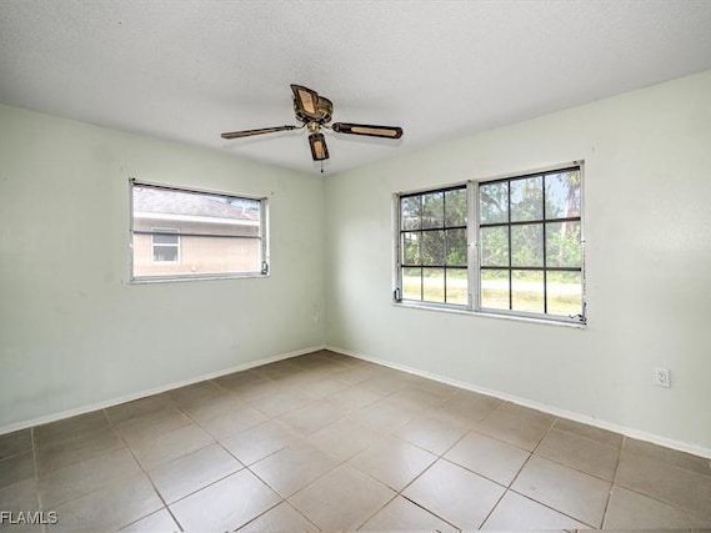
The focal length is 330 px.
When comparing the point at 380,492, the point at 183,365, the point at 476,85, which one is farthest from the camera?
the point at 183,365

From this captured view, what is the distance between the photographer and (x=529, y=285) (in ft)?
9.51

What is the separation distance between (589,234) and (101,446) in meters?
3.90

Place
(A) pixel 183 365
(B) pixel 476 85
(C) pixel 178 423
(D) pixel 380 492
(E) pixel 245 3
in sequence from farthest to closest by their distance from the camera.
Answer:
(A) pixel 183 365 → (C) pixel 178 423 → (B) pixel 476 85 → (D) pixel 380 492 → (E) pixel 245 3

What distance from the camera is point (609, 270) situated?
2411 mm

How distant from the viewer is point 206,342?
3.66 meters

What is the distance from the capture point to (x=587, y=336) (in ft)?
8.22

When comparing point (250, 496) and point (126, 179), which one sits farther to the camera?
point (126, 179)

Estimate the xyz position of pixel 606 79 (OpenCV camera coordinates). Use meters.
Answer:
(1.69, -1.26, 2.13)

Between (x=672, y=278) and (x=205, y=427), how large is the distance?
3551 mm

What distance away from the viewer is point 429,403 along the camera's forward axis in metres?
2.92

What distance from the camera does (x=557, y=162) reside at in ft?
8.64

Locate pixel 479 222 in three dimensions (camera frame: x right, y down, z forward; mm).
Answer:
(1236, -434, 3224)

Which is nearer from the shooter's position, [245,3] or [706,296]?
[245,3]

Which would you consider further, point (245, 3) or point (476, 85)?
point (476, 85)

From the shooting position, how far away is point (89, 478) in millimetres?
2046

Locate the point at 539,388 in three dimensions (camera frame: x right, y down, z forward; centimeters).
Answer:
(157, 104, 274)

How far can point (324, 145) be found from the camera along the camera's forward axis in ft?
7.90

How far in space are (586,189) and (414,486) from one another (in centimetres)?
245

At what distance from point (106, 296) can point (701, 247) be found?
460cm

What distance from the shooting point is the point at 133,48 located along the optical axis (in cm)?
192

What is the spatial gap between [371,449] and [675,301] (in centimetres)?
230

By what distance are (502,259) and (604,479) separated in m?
1.78
